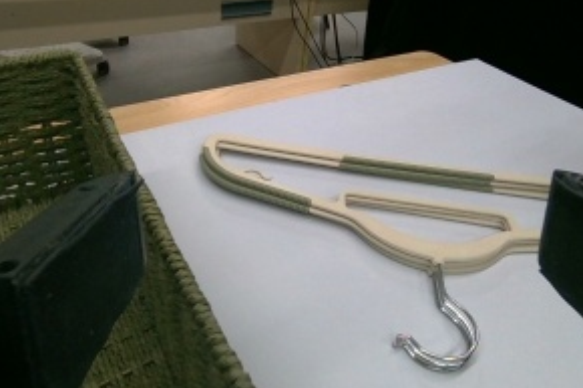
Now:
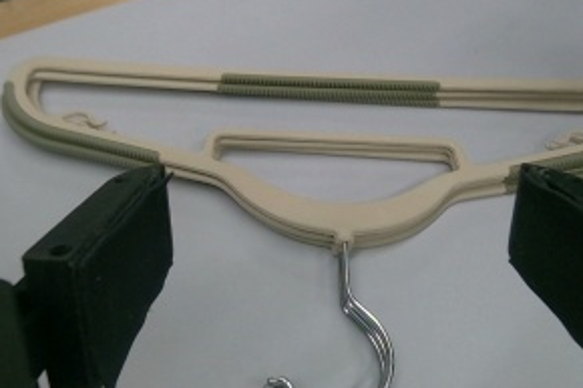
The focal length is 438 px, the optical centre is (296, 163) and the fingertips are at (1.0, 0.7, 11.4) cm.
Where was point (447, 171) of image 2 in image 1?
[502, 231]
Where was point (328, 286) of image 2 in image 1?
[427, 293]
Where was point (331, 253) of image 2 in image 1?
[427, 273]
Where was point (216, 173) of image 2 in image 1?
[350, 216]
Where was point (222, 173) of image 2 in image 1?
[354, 216]
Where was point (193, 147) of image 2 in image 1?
[332, 199]
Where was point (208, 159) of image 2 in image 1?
[342, 207]
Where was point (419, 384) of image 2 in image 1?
[494, 355]
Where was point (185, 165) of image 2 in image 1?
[329, 209]
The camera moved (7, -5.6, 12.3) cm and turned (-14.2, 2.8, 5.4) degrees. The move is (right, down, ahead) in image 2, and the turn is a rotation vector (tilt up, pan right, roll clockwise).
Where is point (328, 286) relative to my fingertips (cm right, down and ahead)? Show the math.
Same point in image 1: (427, 293)
Lens distortion: small
Corrected for the turn = (427, 293) rotated by (14.2, -2.8, -5.4) degrees = (406, 169)
Disparity in y = 169 - 286 = -117 px
Pixels from centre = 169 - 163 = 6 px
Depth = (focal length * move down - pixels from centre * move ahead) / disparity = (438 * (-5.6) - 6 * 12.3) / (-117) = (-2452.8 - 73.8) / (-117) = -2526.6 / (-117) = 21.6 cm
Right of the camera = (x - centre x) * depth / focal length = (328 - 296) * 21.6 / 438 = 1.6 cm
Down from the camera = (y - centre y) * depth / focal length = (286 - 163) * 21.6 / 438 = 6.1 cm
Offset = (right, down, depth) - fingertips = (1.6, 6.1, 21.6) - (1.0, 0.7, 11.4) = (0.6, 5.4, 10.2) cm
Is that point where the fingertips would close? no
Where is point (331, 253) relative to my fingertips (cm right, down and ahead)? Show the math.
Same point in image 1: (427, 273)
Lens distortion: small
Corrected for the turn = (427, 273) rotated by (14.2, -2.8, -5.4) degrees = (405, 150)
Disparity in y = 150 - 253 = -103 px
Pixels from centre = 150 - 163 = -13 px
Depth = (focal length * move down - pixels from centre * move ahead) / disparity = (438 * (-5.6) - (-13) * 12.3) / (-103) = (-2452.8 - (-159.9)) / (-103) = -2292.9 / (-103) = 22.3 cm
Right of the camera = (x - centre x) * depth / focal length = (331 - 296) * 22.3 / 438 = 1.8 cm
Down from the camera = (y - centre y) * depth / focal length = (253 - 163) * 22.3 / 438 = 4.6 cm
Offset = (right, down, depth) - fingertips = (1.8, 4.6, 22.3) - (1.0, 0.7, 11.4) = (0.8, 3.9, 10.9) cm
Is that point where the fingertips would close? no
